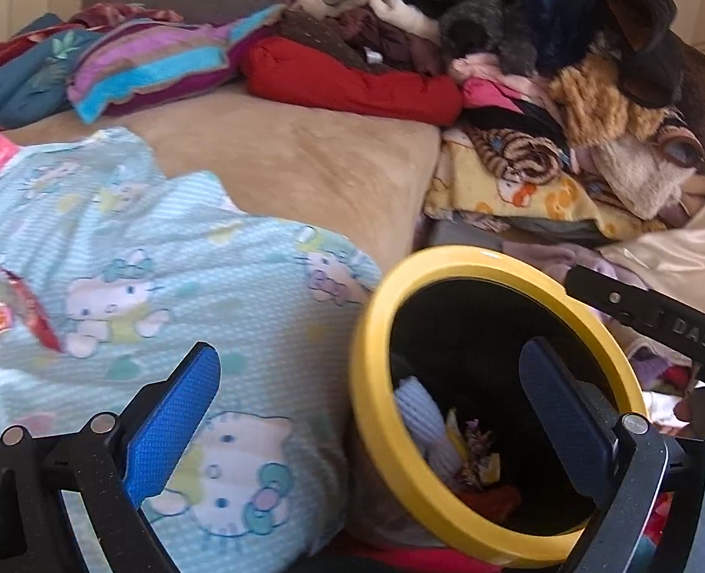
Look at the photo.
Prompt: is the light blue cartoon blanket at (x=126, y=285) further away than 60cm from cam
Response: no

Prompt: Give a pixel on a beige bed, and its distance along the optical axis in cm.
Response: (x=294, y=153), 52.8cm

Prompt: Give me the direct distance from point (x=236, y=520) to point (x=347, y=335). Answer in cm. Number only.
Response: 17.6

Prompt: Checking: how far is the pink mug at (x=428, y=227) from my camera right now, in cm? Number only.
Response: no pink mug visible

